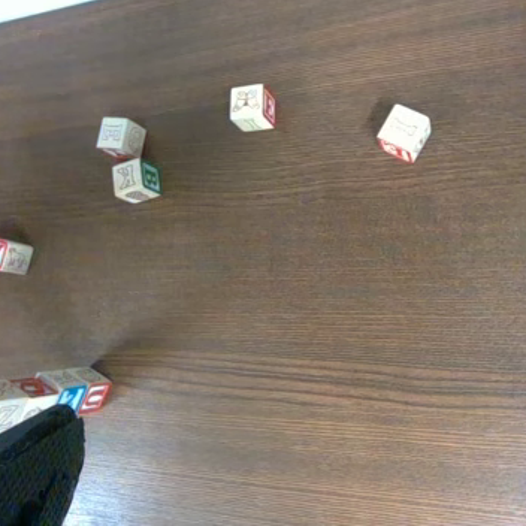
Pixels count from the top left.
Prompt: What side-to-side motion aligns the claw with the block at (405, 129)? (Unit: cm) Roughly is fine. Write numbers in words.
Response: right by seven centimetres

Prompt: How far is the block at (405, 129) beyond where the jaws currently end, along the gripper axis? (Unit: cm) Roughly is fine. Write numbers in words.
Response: thirty-one centimetres

